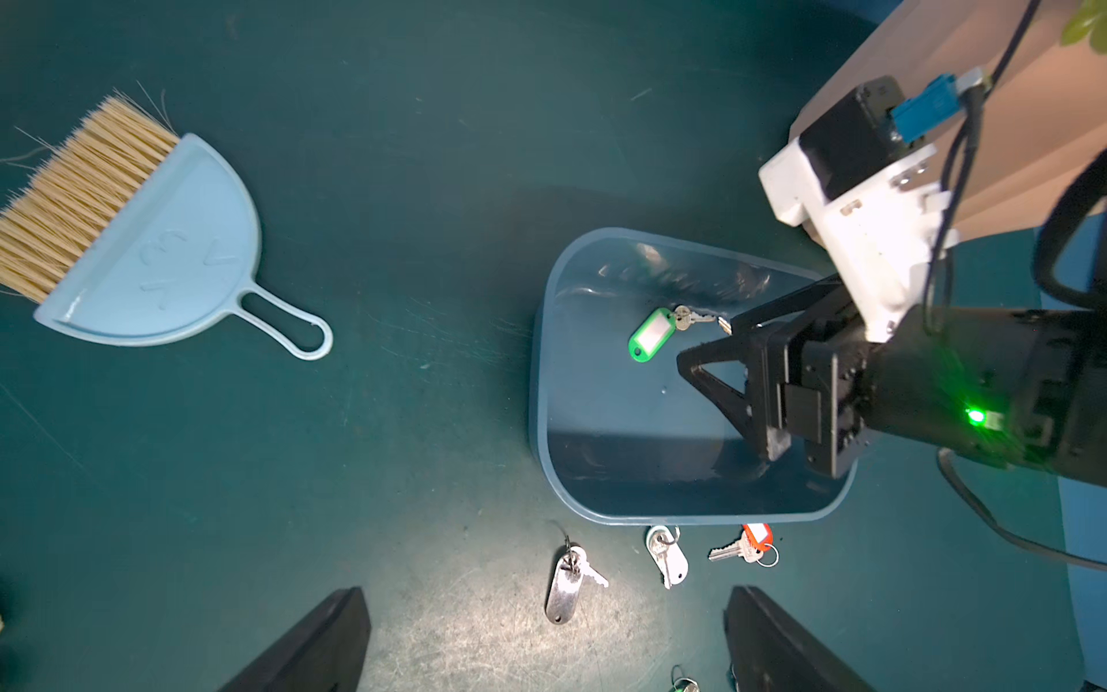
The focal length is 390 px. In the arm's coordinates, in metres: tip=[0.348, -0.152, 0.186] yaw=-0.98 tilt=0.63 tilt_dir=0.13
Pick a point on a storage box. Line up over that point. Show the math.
Storage box: at (599, 432)
Going straight down, the gripper lands at: (468, 472)
Error right in the picture ≈ 0.094 m
Error up in the picture ≈ 0.022 m
Picture right, in the arm's axes = (cos(yaw), sin(yaw)) = (cos(-0.98), sin(-0.98)) = (0.557, -0.830)
Picture up, in the arm's axes = (-sin(yaw), cos(yaw)) = (0.830, 0.557)
Move = error right × picture right + error up × picture up = 0.094 × (0.557, -0.830) + 0.022 × (0.830, 0.557) = (0.071, -0.066) m
Goal = tip + move = (0.348, -0.152) + (0.071, -0.066) = (0.419, -0.218) m
Length of the move = √(0.071² + (-0.066)²) = 0.097 m
Lined up before moving (within 0.02 m)? 0.097 ≥ 0.02, so no
